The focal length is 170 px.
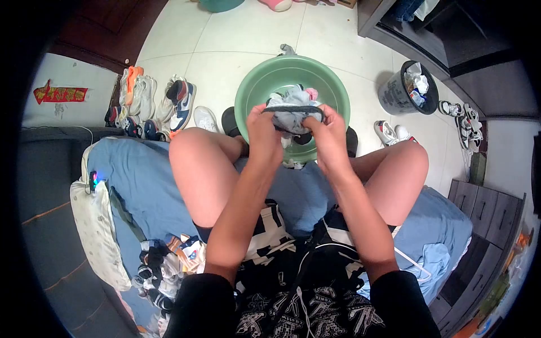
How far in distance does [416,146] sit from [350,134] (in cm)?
51.2

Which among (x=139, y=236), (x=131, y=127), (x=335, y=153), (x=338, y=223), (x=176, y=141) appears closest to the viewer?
(x=335, y=153)

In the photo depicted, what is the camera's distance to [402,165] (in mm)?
326

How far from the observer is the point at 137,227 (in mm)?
490

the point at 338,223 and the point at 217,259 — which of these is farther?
the point at 338,223

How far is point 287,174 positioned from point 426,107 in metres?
0.800

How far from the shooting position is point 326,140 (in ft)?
0.900

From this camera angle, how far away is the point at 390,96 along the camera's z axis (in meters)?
0.709

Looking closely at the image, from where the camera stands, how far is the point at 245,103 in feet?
2.196

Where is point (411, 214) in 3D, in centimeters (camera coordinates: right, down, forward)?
(47.2, 14.3, 48.9)

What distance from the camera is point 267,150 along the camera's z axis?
0.900ft

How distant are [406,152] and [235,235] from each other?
16.34 inches

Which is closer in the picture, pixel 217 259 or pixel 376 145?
pixel 217 259

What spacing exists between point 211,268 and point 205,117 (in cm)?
70.0

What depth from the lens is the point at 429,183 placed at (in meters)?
0.960

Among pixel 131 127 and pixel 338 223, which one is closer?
pixel 338 223

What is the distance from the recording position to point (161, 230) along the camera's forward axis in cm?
48.6

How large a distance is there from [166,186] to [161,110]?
0.621 metres

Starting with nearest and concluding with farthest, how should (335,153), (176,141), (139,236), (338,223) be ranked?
1. (335,153)
2. (176,141)
3. (338,223)
4. (139,236)

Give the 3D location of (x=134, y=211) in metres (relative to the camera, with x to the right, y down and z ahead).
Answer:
(-0.568, 0.139, 0.476)

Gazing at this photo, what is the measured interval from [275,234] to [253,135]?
0.806 feet

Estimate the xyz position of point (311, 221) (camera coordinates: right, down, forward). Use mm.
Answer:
(83, 128, 467)

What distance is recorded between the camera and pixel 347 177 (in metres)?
0.278
